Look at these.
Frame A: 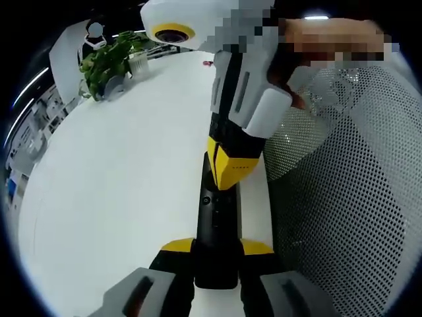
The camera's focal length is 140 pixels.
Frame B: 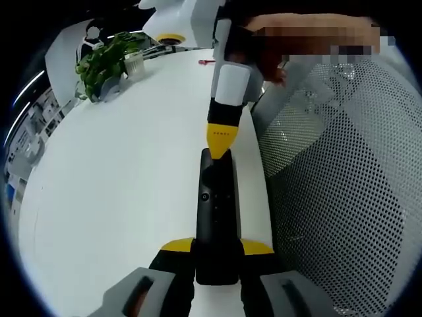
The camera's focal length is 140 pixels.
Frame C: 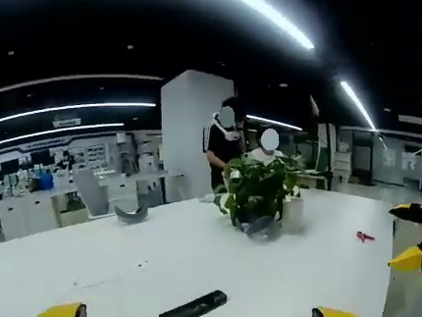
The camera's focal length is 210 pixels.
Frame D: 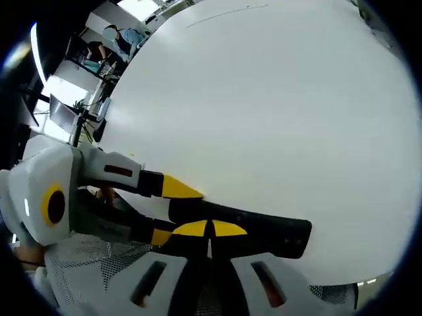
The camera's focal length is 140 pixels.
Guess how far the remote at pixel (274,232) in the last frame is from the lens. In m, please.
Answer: Looks like 0.099 m.
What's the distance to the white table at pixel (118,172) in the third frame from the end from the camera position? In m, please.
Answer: Roughly 0.175 m.
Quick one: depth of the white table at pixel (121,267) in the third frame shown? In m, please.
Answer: Maybe 0.496 m.
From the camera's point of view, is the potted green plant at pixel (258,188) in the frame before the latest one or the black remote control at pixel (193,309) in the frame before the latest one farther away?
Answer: Probably the potted green plant.
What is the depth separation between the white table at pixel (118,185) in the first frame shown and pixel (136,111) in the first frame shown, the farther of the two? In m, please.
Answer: Pixel (136,111) in the first frame shown is farther by 0.117 m.
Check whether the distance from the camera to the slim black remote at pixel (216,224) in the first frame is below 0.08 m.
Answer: Nope.
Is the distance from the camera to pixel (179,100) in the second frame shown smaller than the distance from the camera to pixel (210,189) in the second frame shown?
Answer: Nope.
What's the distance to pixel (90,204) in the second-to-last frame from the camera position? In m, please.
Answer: Depth: 1.311 m.
